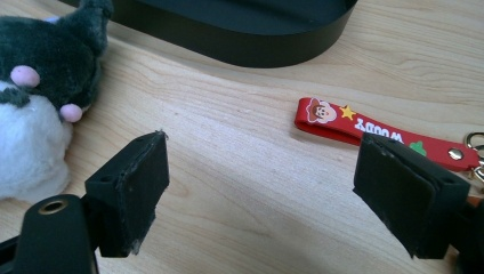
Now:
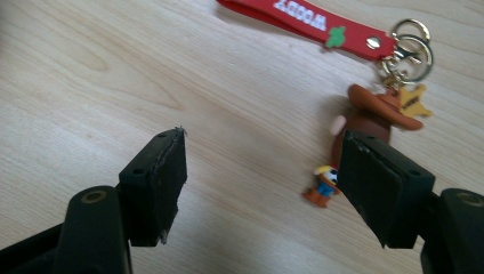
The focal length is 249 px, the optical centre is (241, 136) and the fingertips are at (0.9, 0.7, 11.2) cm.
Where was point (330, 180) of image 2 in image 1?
out of view
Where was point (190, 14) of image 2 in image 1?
[270, 138]
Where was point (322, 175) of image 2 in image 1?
out of view
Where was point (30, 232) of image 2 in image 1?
out of view
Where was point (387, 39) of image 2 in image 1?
[467, 150]
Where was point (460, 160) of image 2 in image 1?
out of view
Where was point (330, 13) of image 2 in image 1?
[402, 130]
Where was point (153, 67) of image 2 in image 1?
[237, 190]
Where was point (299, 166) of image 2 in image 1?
out of view
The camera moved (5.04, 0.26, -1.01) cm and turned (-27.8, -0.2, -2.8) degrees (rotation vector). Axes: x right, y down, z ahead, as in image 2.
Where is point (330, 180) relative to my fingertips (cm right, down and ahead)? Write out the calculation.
Same point in image 1: out of view, so can't triangulate
Depth by eye ≈ 13.7 cm
Right of the camera = (x - centre x) · depth / focal length = (330 - 241) · 13.7 / 249 = 4.9 cm
Down from the camera = (y - centre y) · depth / focal length = (180 - 136) · 13.7 / 249 = 2.4 cm
From the fingertips = (right, down, depth) - fingertips = (4.9, 2.4, 13.7) - (0.9, 0.7, 11.2) = (4.0, 1.7, 2.5) cm
Would the fingertips close on that exact spot? no
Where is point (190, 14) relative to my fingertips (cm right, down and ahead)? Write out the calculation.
Same point in image 1: (270, 138)
Lens distortion: small
With the camera's turn undone = (270, 138) rotated by (27.8, 0.2, 2.8) degrees = (278, 9)
Disparity in x = 278 - 190 = 88 px
Pixels from centre = 278 - 241 = 37 px
Depth = (focal length · move right - pixels from centre · move ahead) / disparity = (249 · 5.04 - 37 · (-1.01)) / 88 = (1254.96 - (-37.37)) / 88 = 1292.33 / 88 = 14.7 cm
Right of the camera = (x - centre x) · depth / focal length = (190 - 241) · 14.7 / 249 = -3.0 cm
Down from the camera = (y - centre y) · depth / focal length = (14 - 136) · 14.7 / 249 = -7.2 cm
From the fingertips = (right, down, depth) - fingertips = (-3.0, -7.2, 14.7) - (0.9, 0.7, 11.2) = (-3.9, -7.9, 3.5) cm
Would the fingertips close on that exact spot? no
